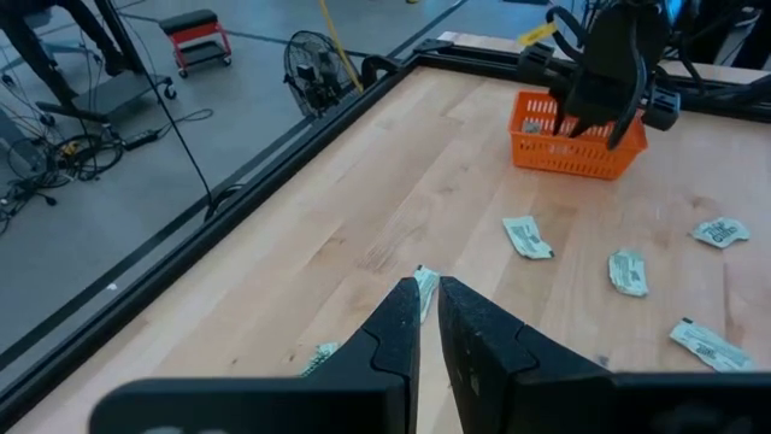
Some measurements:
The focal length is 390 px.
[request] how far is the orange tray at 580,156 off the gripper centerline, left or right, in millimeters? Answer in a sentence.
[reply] The sideways correction needed to align the end effector with the orange tray at 580,156 is 213 mm right.
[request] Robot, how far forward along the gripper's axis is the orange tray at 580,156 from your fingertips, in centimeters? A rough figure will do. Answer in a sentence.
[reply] Along where the gripper points, the separation between its tips and the orange tray at 580,156 is 36 cm.
